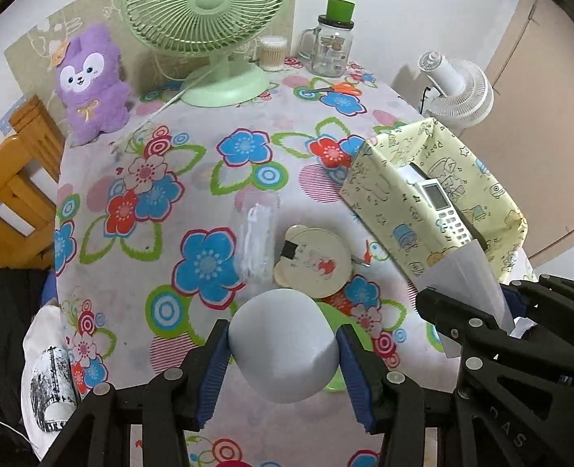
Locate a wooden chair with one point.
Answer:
(5,189)

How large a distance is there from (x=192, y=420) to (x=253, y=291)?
0.20m

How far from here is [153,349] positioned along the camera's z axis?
0.21m

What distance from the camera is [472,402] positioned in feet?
0.16

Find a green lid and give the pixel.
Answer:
[341, 10]

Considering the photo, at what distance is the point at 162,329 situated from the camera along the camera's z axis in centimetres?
22.2

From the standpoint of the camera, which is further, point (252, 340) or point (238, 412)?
point (238, 412)

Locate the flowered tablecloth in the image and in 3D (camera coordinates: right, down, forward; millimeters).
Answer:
(199, 205), at (-107, -36, 293)

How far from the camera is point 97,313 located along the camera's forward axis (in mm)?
218

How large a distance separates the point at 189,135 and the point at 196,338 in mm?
296

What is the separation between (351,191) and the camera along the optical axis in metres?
0.28

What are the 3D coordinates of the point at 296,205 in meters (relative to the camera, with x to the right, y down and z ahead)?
(0.011, -0.034, 0.302)

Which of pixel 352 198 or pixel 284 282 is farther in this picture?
pixel 352 198

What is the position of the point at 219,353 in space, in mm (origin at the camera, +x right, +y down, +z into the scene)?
(-27, 47, 89)

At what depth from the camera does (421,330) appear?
242 millimetres

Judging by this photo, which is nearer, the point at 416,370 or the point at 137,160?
the point at 416,370

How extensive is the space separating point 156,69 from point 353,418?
2.172ft

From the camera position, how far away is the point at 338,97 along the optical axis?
43.2 centimetres

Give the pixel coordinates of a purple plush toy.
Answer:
[89, 82]

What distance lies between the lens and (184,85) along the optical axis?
1.305 feet

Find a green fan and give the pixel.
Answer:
[214,37]

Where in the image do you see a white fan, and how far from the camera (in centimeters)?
(457, 91), 57.9 centimeters

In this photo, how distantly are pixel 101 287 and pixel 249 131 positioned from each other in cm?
29.7
